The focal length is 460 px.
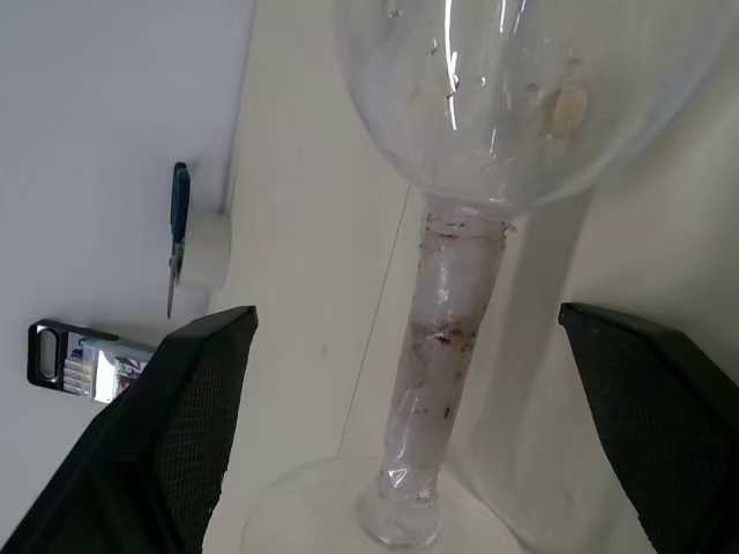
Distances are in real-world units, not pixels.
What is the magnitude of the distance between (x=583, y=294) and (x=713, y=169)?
34mm

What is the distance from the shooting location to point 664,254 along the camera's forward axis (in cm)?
8.6

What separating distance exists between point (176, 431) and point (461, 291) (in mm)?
55

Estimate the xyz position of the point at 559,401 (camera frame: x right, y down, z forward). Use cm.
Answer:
(4.6, 2.9, 10.5)

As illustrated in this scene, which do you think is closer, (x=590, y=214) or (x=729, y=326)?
(x=729, y=326)

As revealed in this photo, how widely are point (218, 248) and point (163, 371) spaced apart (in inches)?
16.23

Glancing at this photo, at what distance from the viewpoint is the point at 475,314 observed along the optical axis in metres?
0.088

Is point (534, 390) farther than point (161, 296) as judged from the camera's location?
No

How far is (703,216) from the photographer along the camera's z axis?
0.080 metres

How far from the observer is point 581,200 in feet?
0.328

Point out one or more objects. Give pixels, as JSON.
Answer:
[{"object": "wine glass", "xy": [520, 81]}]

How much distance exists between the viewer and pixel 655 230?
88mm

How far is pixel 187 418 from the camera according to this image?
0.064 metres

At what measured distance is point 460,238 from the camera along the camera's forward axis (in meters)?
0.086

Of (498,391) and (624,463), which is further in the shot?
(498,391)

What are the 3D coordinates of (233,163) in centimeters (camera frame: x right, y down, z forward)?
(-14.2, -12.5, 50.1)

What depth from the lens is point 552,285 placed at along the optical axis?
0.109m

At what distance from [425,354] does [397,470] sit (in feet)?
0.098
